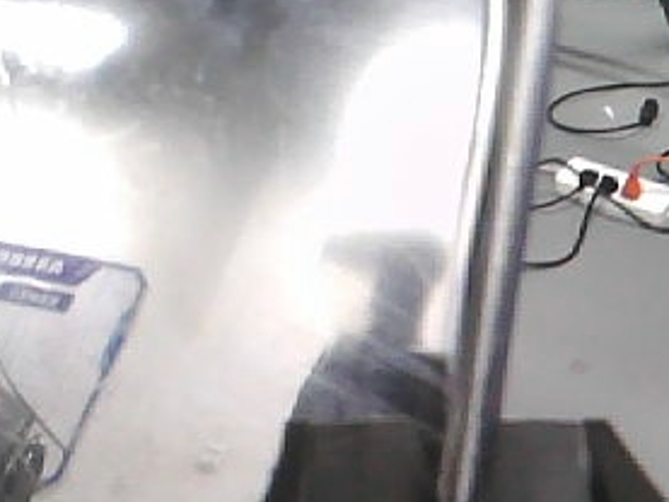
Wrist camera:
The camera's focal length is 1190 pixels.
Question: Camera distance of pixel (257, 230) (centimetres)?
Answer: 18.9 cm.

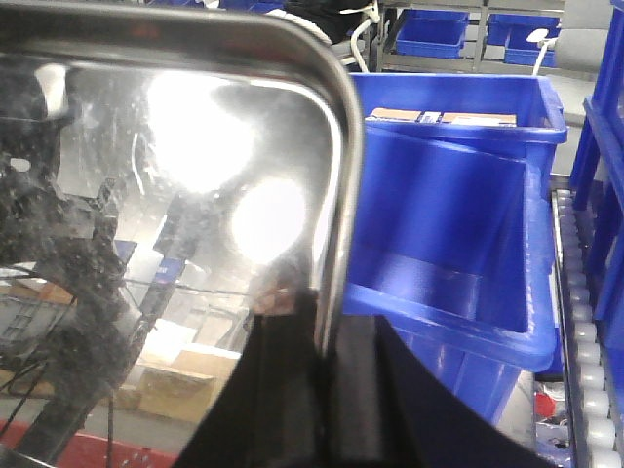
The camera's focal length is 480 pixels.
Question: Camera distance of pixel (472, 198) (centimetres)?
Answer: 62.3 cm.

